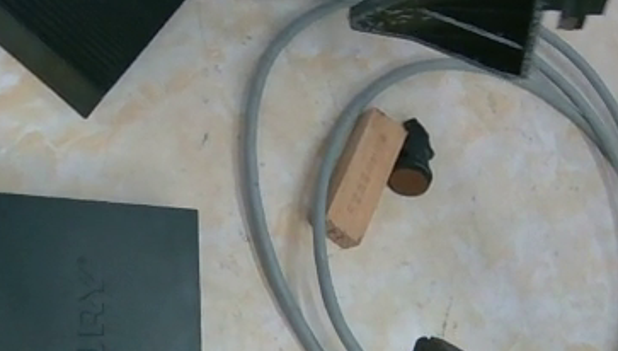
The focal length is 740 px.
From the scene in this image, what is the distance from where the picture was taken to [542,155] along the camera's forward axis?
0.500 metres

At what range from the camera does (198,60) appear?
379 mm

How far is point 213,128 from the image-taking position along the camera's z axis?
1.225ft

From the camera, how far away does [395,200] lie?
1.394 ft

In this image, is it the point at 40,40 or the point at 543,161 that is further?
the point at 543,161

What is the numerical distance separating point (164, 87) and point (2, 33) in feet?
0.268

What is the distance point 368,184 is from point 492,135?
0.117m

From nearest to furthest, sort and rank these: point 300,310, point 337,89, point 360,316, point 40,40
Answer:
point 40,40 → point 300,310 → point 360,316 → point 337,89

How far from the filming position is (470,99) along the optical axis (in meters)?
0.478

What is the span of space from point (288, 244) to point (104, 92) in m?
0.123

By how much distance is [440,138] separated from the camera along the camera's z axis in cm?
45.5

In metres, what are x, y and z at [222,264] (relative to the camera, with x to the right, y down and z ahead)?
(-0.043, 0.044, 0.356)

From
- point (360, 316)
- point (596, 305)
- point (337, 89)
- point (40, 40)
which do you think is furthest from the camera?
point (596, 305)

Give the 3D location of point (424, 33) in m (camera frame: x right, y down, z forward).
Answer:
(0.049, -0.061, 0.343)

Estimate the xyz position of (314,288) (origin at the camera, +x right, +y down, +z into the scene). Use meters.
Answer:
(0.002, 0.059, 0.382)

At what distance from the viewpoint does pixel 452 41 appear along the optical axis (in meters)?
0.341

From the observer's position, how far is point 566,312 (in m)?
0.476

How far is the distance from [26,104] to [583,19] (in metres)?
0.236

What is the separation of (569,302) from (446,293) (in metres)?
0.099

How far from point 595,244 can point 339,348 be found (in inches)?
8.44

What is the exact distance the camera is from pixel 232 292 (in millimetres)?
355

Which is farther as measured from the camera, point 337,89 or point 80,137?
point 337,89

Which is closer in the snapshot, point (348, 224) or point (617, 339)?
point (348, 224)
